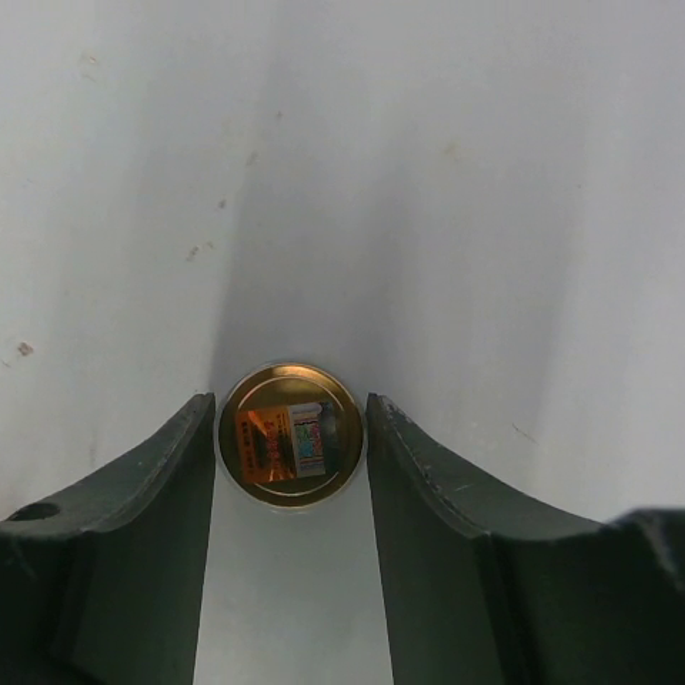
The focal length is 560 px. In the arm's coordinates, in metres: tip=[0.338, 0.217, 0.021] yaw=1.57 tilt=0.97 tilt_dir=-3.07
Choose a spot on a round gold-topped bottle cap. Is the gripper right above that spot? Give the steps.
Round gold-topped bottle cap: at (290, 454)
Going straight down, the gripper lands at: (291, 409)
Error right in the picture ≈ 0.000 m
Error up in the picture ≈ -0.011 m
Picture right, in the arm's axes = (cos(yaw), sin(yaw)) = (cos(1.57), sin(1.57)) = (0.001, 1.000)
Picture up, in the arm's axes = (-sin(yaw), cos(yaw)) = (-1.000, 0.001)
Move = error right × picture right + error up × picture up = 0.000 × (0.001, 1.000) + (-0.011) × (-1.000, 0.001) = (0.011, 0.000) m
Goal = tip + move = (0.338, 0.217) + (0.011, 0.000) = (0.349, 0.217) m
Distance to move = √(0.011² + 0.000²) = 0.011 m
Lined up (within 0.02 m)? 0.011 < 0.02, so yes
